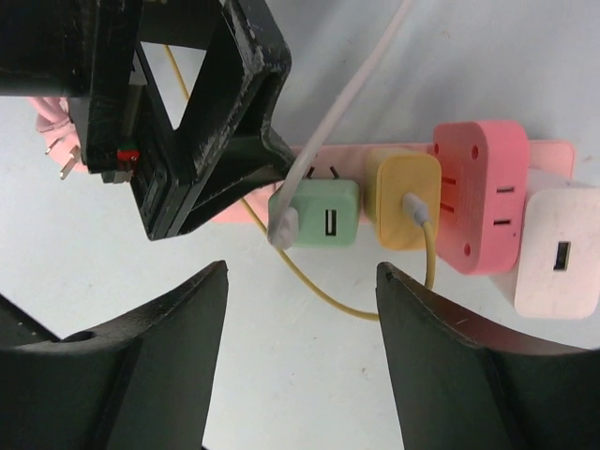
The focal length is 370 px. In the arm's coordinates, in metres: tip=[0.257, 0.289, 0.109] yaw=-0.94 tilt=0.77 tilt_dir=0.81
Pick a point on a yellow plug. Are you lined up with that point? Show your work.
Yellow plug: at (398, 171)
Going straight down, the gripper lands at: (306, 254)
Error right in the image ≈ 0.041 m
Error up in the image ≈ 0.037 m
Image right, in the arm's axes = (cos(yaw), sin(yaw)) = (cos(-0.94), sin(-0.94)) = (0.590, -0.808)
Image up, in the arm's axes = (-sin(yaw), cos(yaw)) = (0.808, 0.590)
Move = error right · image right + error up · image up = 0.041 · (0.590, -0.808) + 0.037 · (0.808, 0.590) = (0.054, -0.011) m
Target = tip + move = (0.257, 0.289) + (0.054, -0.011) = (0.311, 0.278) m
Distance to move = √(0.054² + (-0.011)²) = 0.055 m
Lined up (within 0.02 m)? 0.055 ≥ 0.02, so no
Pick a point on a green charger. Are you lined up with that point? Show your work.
Green charger: at (325, 203)
Going straight down, the gripper lands at: (306, 254)
Error right in the image ≈ 0.009 m
Error up in the image ≈ 0.023 m
Image right, in the arm's axes = (cos(yaw), sin(yaw)) = (cos(-0.94), sin(-0.94)) = (0.590, -0.808)
Image up, in the arm's axes = (-sin(yaw), cos(yaw)) = (0.808, 0.590)
Move = error right · image right + error up · image up = 0.009 · (0.590, -0.808) + 0.023 · (0.808, 0.590) = (0.024, 0.006) m
Target = tip + move = (0.257, 0.289) + (0.024, 0.006) = (0.281, 0.295) m
Distance to move = √(0.024² + 0.006²) = 0.025 m
Lined up (within 0.02 m)? 0.025 ≥ 0.02, so no
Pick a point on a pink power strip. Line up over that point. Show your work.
Pink power strip: at (553, 157)
Going straight down, the gripper lands at: (306, 254)
Error right in the image ≈ 0.123 m
Error up in the image ≈ 0.044 m
Image right, in the arm's axes = (cos(yaw), sin(yaw)) = (cos(-0.94), sin(-0.94)) = (0.590, -0.808)
Image up, in the arm's axes = (-sin(yaw), cos(yaw)) = (0.808, 0.590)
Move = error right · image right + error up · image up = 0.123 · (0.590, -0.808) + 0.044 · (0.808, 0.590) = (0.108, -0.073) m
Target = tip + move = (0.257, 0.289) + (0.108, -0.073) = (0.365, 0.216) m
Distance to move = √(0.108² + (-0.073)²) = 0.130 m
Lined up already (within 0.02 m)? 0.130 ≥ 0.02, so no
